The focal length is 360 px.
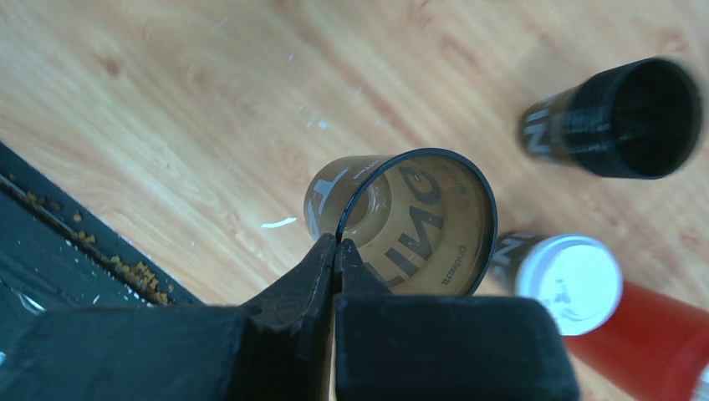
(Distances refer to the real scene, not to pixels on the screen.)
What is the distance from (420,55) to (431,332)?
0.370 metres

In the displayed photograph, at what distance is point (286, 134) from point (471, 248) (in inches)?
9.13

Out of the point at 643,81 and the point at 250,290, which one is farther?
the point at 250,290

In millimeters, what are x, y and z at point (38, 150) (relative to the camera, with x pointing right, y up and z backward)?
(-284, 43, -323)

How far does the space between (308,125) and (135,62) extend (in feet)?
0.548

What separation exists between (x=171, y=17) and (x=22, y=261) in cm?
26.5

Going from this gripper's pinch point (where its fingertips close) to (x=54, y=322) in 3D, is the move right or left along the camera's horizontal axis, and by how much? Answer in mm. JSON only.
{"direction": "left", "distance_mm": 22}

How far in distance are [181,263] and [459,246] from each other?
0.283m

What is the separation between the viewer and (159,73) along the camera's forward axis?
0.330 m

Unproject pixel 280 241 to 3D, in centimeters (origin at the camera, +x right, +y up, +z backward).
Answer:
(-7.1, -4.3, -36.3)

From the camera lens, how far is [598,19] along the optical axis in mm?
383

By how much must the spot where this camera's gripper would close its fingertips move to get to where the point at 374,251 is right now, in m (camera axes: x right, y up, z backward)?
(0.020, -0.012, -0.059)

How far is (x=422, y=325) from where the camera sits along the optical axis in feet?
0.107

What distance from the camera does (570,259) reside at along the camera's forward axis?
0.293 m

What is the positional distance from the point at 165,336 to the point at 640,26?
0.530 m

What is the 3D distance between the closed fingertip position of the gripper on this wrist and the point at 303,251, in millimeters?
225

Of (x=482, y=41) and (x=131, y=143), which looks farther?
(x=482, y=41)

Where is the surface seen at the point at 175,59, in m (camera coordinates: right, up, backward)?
(-0.162, 0.129, -0.331)

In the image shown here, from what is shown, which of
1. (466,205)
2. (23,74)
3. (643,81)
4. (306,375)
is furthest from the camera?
(23,74)

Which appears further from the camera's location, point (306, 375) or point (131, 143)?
point (131, 143)

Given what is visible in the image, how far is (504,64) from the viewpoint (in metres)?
0.374

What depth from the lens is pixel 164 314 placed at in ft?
0.111

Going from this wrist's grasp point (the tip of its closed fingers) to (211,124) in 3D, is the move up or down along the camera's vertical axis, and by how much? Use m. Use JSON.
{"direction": "up", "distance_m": 0.088}

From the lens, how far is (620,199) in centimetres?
41.1

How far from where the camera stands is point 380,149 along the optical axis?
36.6cm

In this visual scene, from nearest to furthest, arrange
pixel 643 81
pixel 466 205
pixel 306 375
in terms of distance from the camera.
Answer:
pixel 306 375
pixel 466 205
pixel 643 81

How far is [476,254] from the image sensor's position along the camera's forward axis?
0.569 feet
